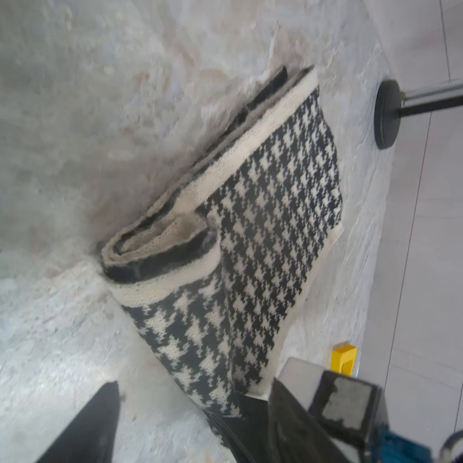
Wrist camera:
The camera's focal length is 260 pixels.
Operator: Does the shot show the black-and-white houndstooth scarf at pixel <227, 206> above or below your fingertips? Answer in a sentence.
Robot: The black-and-white houndstooth scarf at pixel <227, 206> appears above the fingertips in the shot.
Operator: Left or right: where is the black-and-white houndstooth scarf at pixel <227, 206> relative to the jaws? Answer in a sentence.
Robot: Relative to my fingers, the black-and-white houndstooth scarf at pixel <227, 206> is on my right.
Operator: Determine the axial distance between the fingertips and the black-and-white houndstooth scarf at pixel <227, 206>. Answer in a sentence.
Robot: Along the gripper's pointing direction, the black-and-white houndstooth scarf at pixel <227, 206> lies ahead of the fingertips by 6 in.
